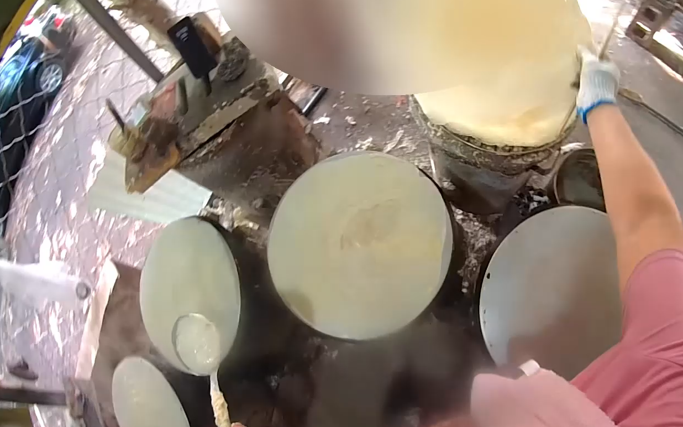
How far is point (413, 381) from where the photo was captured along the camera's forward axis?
1.216 metres

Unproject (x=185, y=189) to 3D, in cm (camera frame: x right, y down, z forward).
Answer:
(-69.5, -10.3, 139.0)

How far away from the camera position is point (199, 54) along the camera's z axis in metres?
0.746

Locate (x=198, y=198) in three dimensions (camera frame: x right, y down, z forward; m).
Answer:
(-0.725, -0.072, 1.603)

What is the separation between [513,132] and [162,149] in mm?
783

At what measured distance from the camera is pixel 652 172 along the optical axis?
27.2 cm

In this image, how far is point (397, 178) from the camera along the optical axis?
2.234 feet

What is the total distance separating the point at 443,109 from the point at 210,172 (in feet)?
1.960

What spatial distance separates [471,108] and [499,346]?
0.447 metres

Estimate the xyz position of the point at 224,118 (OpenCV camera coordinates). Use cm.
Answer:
(-28.6, -21.9, 75.4)

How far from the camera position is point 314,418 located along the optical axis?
1371 millimetres

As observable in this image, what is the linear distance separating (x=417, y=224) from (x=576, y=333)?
0.376 m

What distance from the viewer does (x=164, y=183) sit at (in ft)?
4.152

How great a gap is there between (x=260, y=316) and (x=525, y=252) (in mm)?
711

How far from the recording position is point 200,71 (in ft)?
2.532

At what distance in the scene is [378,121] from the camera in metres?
1.592

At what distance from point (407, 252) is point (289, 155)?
54.3 cm

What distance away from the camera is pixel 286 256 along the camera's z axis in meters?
0.717
